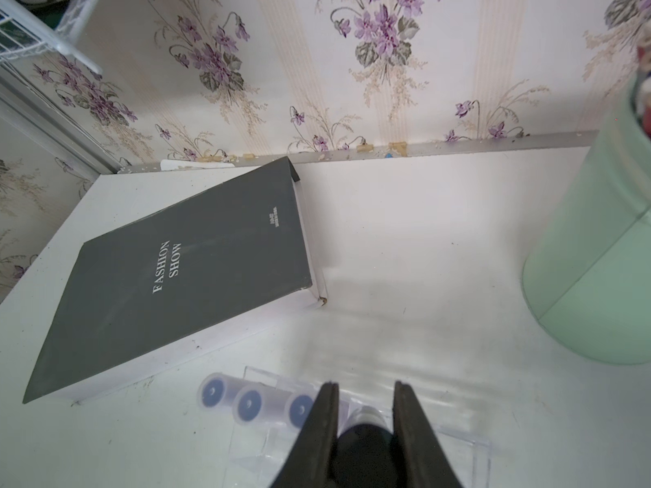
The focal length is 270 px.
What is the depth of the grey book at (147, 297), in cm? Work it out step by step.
Physical size ≈ 27.2 cm
Opposite edges: (44, 342), (304, 229)
Apparent size = √((304 − 44)² + (342 − 229)²) = 283 px
Distance = focal length × physical size ÷ apparent size = 270 × 27.2 ÷ 283 = 26.0 cm
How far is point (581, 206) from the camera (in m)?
0.14
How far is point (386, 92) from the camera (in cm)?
33.2
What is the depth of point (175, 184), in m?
0.42
